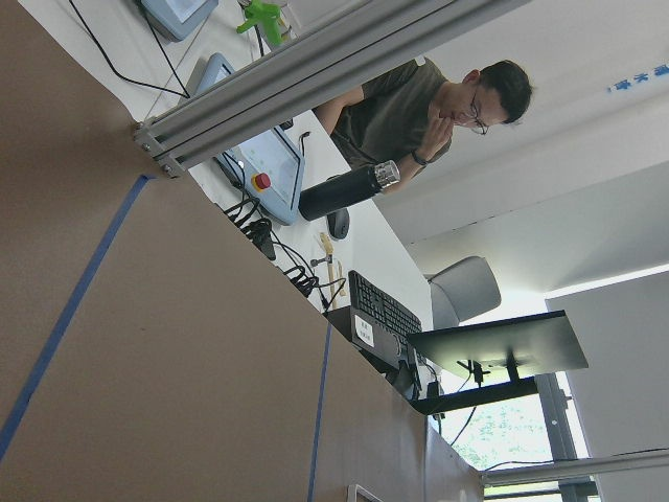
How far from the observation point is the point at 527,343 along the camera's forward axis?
40.57 inches

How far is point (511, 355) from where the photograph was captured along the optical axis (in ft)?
3.630

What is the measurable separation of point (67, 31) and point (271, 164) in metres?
0.410

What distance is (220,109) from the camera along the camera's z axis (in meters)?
0.503

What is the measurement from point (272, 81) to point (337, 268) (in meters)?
0.706

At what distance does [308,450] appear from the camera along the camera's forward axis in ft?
2.178

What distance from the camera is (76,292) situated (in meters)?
0.429

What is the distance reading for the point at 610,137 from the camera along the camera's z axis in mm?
2193

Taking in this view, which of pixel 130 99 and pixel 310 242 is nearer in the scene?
pixel 130 99

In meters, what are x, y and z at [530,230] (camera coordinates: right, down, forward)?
(0.942, -0.112, 2.343)

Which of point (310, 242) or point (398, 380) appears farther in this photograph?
point (398, 380)

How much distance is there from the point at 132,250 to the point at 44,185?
0.101 meters

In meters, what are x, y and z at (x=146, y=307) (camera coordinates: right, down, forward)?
(-0.190, 0.055, 0.492)

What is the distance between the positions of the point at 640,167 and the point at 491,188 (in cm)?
62.4

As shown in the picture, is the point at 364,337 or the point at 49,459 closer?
the point at 49,459

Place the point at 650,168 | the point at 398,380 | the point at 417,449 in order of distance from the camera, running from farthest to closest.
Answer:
the point at 650,168 → the point at 398,380 → the point at 417,449

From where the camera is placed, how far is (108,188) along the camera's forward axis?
19.38 inches

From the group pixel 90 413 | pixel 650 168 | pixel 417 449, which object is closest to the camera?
pixel 90 413

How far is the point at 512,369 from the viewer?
3.779ft

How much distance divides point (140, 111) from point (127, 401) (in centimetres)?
45.9

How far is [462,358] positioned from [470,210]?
1.384 m

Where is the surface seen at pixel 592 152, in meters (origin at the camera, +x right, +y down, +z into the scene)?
(1.168, -0.462, 2.203)

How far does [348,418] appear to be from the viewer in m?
0.783
